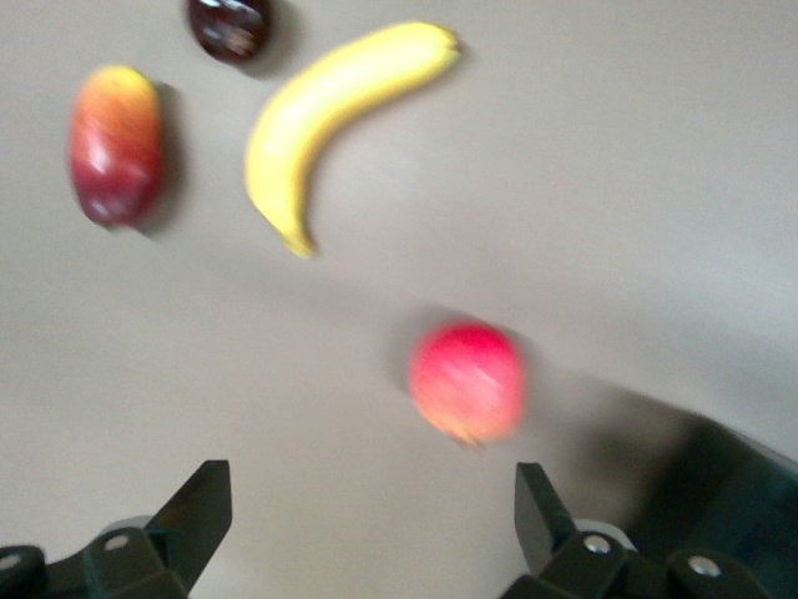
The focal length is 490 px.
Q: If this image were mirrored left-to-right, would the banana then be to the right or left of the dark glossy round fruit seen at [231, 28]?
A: Left.
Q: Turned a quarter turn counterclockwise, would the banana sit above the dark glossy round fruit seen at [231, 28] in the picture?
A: Yes.
